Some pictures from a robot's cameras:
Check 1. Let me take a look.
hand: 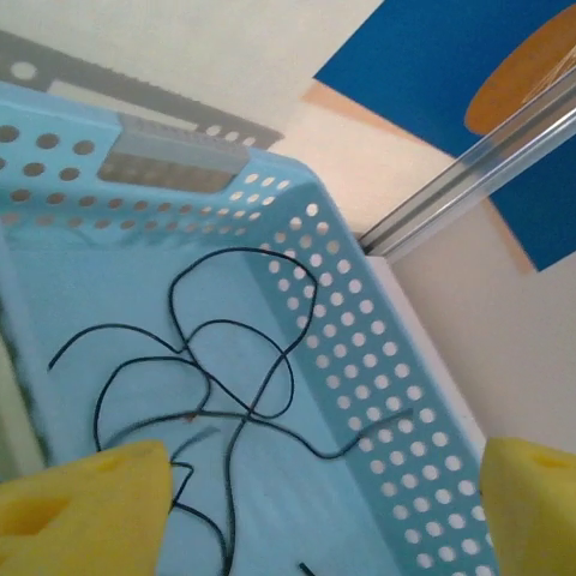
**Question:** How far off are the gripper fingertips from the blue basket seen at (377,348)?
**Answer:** 20 cm

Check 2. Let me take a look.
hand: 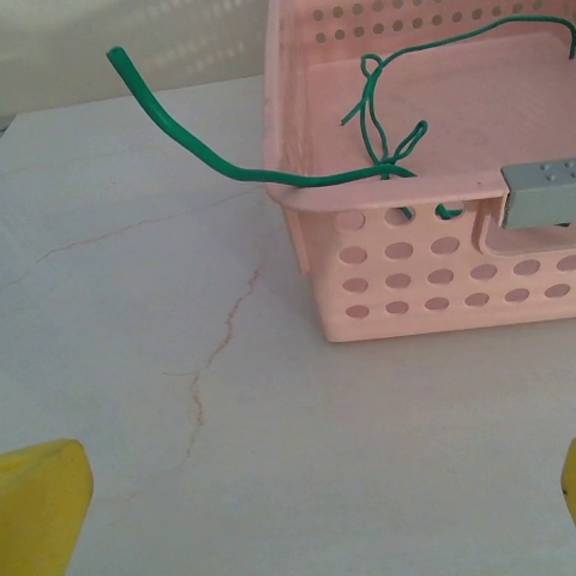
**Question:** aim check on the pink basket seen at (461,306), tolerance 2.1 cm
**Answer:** no

